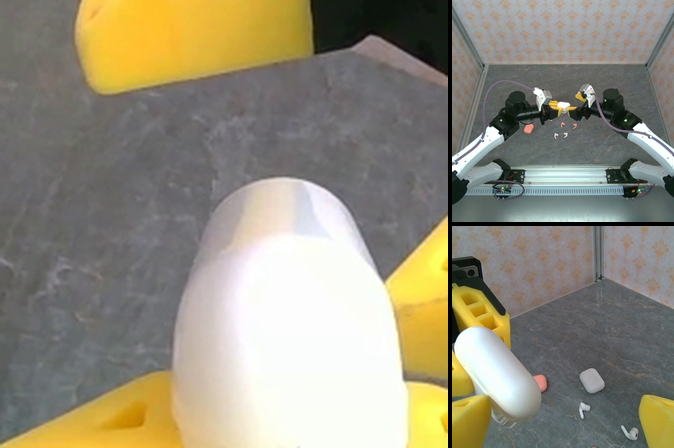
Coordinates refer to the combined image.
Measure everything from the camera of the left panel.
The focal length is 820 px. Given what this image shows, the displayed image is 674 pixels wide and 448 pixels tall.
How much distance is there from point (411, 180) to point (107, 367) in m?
0.271

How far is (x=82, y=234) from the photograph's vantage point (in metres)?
0.509

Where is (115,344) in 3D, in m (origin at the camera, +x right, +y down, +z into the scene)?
(-0.057, 0.063, 0.457)

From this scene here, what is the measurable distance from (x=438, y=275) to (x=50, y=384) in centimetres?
36.0

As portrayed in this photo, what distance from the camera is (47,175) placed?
54.0cm

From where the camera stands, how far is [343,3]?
0.624 ft

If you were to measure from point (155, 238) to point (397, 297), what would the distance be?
419 mm

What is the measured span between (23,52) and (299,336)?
598 mm

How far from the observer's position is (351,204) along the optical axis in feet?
1.870

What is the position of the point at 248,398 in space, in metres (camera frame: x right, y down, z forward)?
(0.002, 0.014, 0.067)

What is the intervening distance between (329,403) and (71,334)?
40.3 centimetres

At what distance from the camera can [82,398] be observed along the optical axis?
1.414 ft

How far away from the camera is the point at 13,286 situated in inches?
18.63

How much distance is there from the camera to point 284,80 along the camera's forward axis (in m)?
0.662

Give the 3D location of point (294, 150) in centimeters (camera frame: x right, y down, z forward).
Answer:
(5.3, -5.4, 59.9)

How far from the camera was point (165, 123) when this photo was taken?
59.6 centimetres

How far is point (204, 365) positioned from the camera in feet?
0.230
